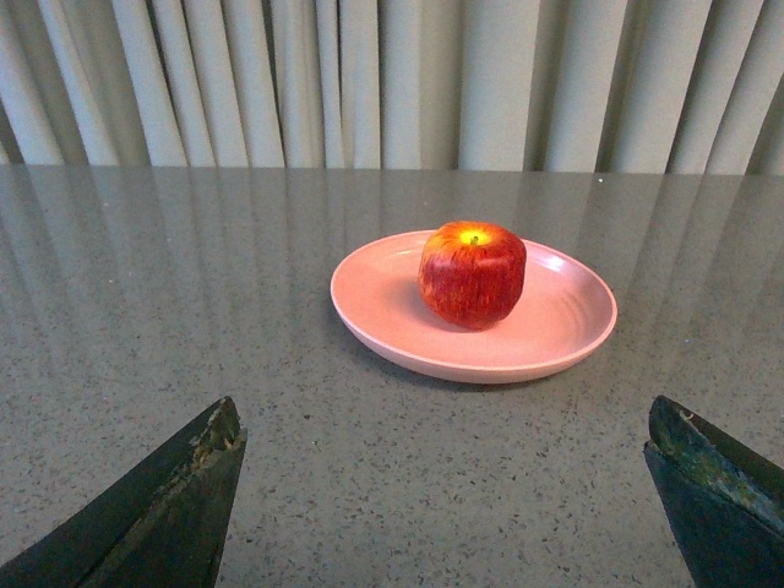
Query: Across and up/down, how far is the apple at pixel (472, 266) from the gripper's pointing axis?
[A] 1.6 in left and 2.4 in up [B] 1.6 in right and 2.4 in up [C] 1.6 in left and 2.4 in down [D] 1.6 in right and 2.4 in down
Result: [D]
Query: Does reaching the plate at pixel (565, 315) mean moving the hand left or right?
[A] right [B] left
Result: [A]
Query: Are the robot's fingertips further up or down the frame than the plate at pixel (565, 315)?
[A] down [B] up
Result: [A]
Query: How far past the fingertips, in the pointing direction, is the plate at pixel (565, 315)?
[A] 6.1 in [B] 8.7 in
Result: [B]
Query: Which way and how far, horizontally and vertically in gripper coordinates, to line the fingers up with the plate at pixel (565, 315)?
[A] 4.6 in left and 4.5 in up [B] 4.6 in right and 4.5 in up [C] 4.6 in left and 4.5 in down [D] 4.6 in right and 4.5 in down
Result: [D]
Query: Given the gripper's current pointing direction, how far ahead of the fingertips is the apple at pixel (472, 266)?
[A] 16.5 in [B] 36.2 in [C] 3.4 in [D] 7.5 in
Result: [D]
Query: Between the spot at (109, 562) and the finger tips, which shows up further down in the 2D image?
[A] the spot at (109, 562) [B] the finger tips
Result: [A]
